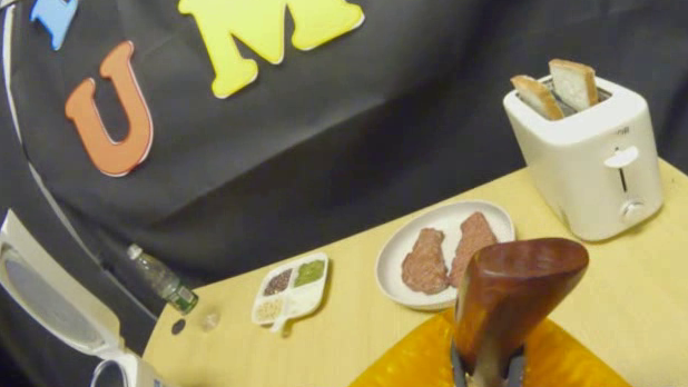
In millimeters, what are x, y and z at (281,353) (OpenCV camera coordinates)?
(-115, 262, 482)

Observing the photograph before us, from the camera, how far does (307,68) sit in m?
0.667

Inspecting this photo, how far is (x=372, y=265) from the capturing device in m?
0.546

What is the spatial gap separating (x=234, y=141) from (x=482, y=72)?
53.9 cm

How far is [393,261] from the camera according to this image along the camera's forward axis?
0.500m

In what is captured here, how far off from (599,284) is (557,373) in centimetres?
27.4

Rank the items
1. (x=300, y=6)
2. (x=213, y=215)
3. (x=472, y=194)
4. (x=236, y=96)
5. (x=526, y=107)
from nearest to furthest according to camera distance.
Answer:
1. (x=526, y=107)
2. (x=472, y=194)
3. (x=300, y=6)
4. (x=236, y=96)
5. (x=213, y=215)

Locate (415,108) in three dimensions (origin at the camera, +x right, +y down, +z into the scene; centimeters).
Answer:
(13.2, -18.4, 65.8)

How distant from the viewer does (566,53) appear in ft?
1.778

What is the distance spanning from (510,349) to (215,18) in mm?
809

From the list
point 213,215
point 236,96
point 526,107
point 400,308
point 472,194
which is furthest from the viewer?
point 213,215

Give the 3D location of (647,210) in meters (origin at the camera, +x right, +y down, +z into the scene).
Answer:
(0.307, 0.027, 0.271)

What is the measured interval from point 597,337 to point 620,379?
0.769ft

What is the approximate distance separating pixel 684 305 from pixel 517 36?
591mm

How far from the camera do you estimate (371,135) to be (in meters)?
0.696

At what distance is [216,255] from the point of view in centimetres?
88.6

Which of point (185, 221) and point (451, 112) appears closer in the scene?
point (451, 112)

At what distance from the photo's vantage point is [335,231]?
811mm

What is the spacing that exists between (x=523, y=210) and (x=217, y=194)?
2.157 feet

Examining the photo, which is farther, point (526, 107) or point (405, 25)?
point (405, 25)

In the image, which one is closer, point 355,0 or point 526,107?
point 526,107

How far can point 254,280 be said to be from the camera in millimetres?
724

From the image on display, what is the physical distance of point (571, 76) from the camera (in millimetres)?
326
